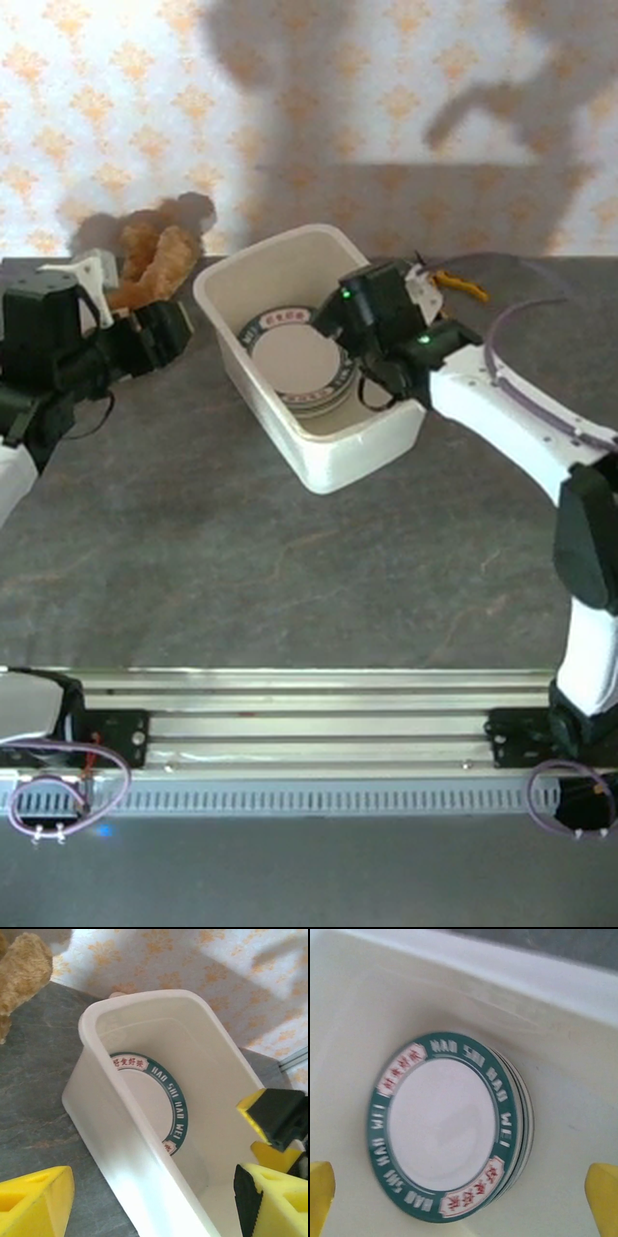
i need the depth for the green-rimmed plate at 445,1134

roughly 25.8 cm

i need the depth for the spot at pixel 533,1160

roughly 24.4 cm

i need the depth for the spot at pixel 542,1067

roughly 25.3 cm

i need the depth for the spot at pixel 359,949

roughly 17.3 cm

i need the depth for the spot at pixel 341,1210

roughly 21.8 cm

i need the depth for the spot at pixel 486,1042

roughly 28.7 cm

